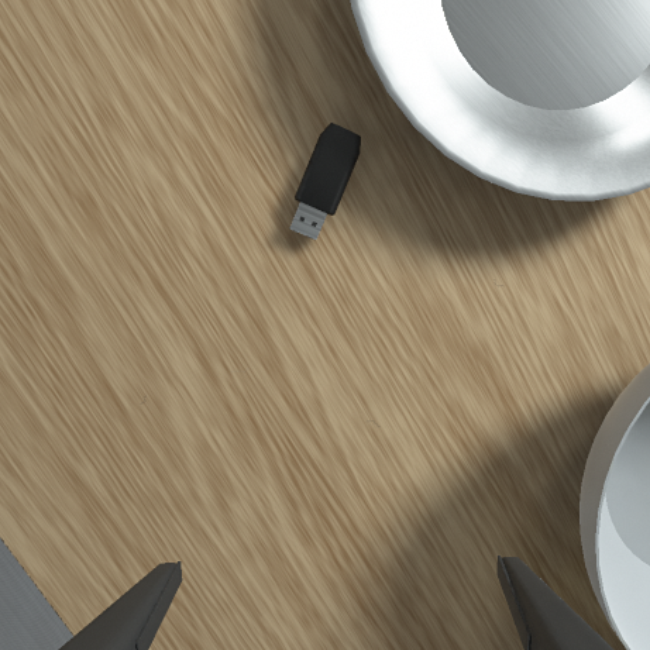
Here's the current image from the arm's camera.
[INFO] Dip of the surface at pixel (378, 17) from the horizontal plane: 31°
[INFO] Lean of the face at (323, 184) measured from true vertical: 90°
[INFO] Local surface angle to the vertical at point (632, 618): 34°
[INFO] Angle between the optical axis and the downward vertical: 8°
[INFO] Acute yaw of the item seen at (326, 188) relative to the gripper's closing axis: 66°
